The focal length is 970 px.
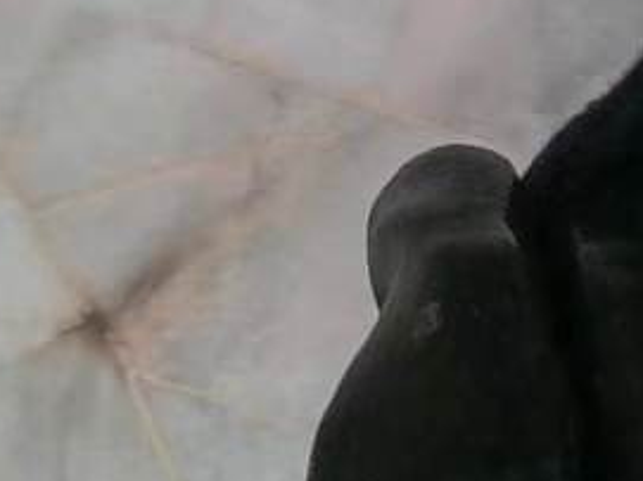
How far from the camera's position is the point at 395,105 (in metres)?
0.70

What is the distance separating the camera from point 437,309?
0.225 feet

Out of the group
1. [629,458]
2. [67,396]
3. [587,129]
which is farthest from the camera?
[67,396]

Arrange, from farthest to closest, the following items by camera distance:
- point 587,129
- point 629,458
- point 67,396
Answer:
1. point 67,396
2. point 587,129
3. point 629,458

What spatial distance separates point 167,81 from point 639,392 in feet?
2.32

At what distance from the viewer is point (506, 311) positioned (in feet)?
0.22

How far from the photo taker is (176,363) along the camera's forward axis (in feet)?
2.32

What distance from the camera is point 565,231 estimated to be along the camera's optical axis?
7.5 centimetres

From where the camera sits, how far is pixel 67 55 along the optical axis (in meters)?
0.77

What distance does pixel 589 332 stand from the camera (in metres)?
0.07

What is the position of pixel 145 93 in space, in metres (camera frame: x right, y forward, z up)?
(-0.129, 0.743, 0.111)

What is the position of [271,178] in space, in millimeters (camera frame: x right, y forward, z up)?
(-34, 710, 45)

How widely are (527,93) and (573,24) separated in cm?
6.3

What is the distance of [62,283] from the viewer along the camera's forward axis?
0.73 m

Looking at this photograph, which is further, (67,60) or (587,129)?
(67,60)

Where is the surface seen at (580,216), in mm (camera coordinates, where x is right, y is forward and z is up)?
(21, 76, 2)

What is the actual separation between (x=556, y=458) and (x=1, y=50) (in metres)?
0.78

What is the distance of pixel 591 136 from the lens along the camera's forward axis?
81 millimetres

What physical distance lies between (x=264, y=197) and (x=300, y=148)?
4.4 cm

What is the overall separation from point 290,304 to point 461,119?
0.18 m

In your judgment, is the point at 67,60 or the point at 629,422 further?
the point at 67,60

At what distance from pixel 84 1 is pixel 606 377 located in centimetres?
76.4
